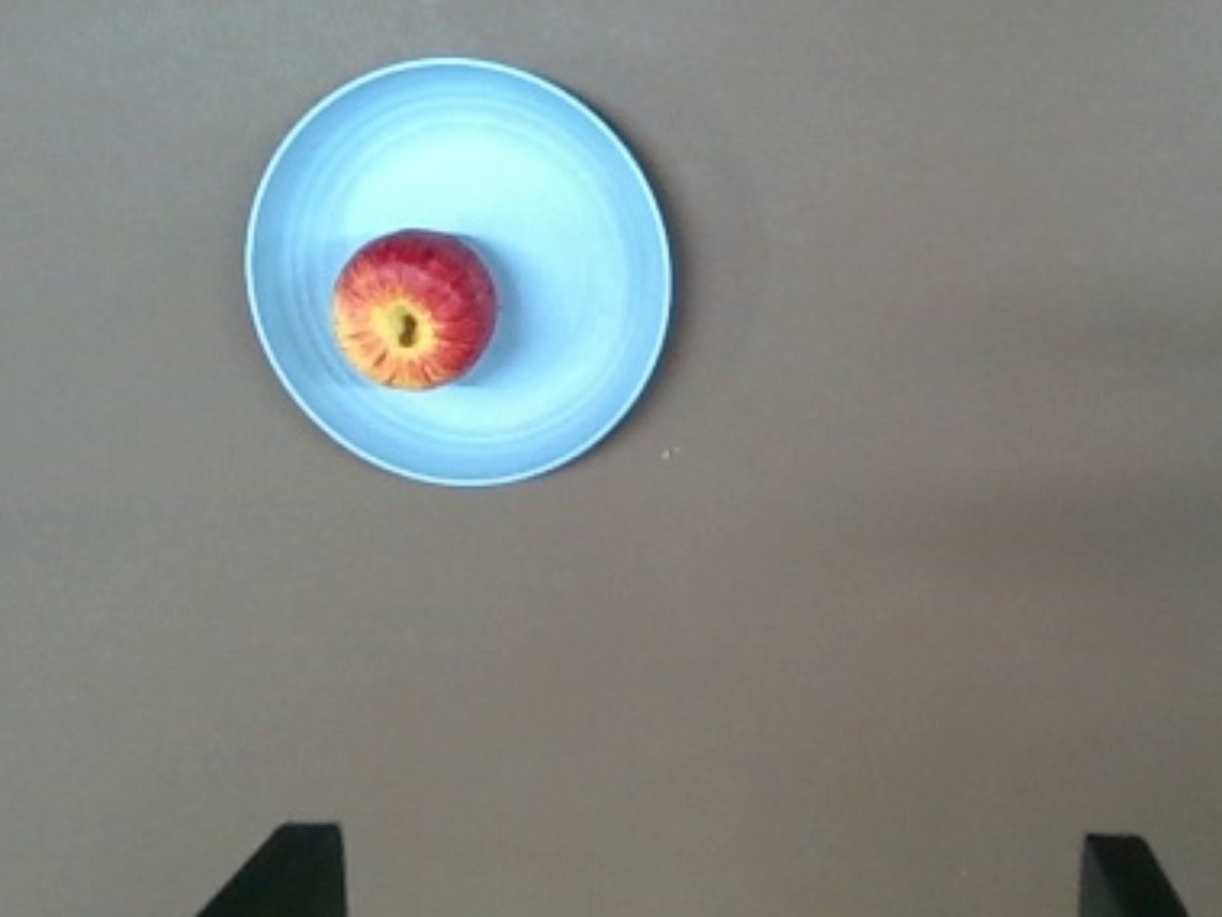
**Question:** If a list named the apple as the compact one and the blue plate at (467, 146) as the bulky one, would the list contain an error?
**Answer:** no

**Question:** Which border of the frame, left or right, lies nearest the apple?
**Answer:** left

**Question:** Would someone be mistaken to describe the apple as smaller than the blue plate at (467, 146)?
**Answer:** no

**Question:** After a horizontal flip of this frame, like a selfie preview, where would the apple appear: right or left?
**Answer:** right

